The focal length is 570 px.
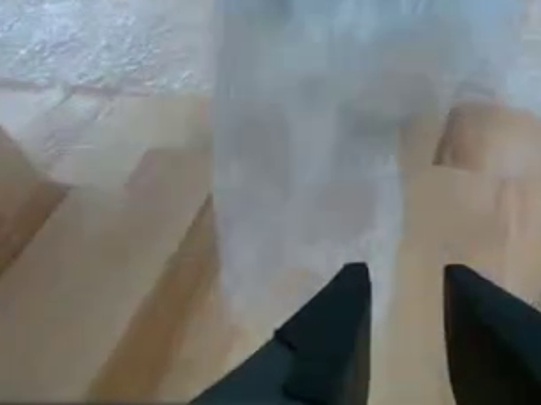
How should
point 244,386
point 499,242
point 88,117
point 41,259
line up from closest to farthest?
point 244,386
point 499,242
point 41,259
point 88,117

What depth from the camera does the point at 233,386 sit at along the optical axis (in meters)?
0.064

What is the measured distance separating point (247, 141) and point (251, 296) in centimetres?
8.5

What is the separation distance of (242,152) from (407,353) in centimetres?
12.5

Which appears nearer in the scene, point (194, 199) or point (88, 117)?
point (194, 199)

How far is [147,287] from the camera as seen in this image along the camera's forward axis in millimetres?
232

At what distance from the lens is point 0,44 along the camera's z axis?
38.5 centimetres

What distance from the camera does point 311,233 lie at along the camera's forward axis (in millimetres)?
229

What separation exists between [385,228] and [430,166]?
0.037 m

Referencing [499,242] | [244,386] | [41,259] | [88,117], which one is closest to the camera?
[244,386]

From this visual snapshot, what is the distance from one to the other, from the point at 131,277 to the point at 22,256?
0.054 m

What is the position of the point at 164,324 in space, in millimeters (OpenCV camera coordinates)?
(-38, 45, 218)

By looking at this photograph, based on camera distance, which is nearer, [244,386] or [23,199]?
[244,386]

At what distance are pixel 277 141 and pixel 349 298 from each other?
7.33 inches

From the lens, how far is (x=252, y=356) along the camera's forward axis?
71 millimetres

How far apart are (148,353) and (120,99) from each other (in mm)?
156

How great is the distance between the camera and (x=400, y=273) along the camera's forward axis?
0.207m

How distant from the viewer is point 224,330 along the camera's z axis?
21.1 cm

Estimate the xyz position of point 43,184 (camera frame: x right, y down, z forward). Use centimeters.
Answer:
(-10.5, -0.9, 28.6)

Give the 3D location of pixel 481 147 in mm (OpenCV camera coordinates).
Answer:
(92, -24, 236)

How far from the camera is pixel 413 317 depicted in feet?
0.638

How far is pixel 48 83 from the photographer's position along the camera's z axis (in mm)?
344

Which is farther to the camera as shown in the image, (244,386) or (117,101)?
(117,101)
